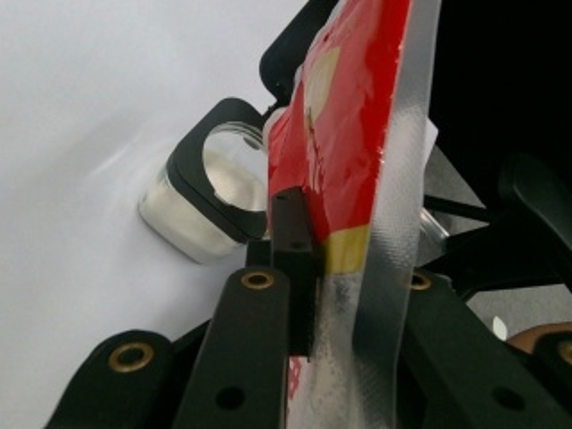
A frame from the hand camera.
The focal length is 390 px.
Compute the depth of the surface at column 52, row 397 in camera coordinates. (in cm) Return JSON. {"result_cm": 20.7}
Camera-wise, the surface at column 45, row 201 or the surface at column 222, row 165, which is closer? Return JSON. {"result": "surface at column 45, row 201"}
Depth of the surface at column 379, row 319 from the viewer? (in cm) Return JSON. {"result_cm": 6.8}
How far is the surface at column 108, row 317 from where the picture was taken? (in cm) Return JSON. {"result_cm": 23.5}
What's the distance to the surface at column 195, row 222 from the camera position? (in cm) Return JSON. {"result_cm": 23.3}
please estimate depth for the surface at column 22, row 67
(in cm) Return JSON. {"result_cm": 24.6}
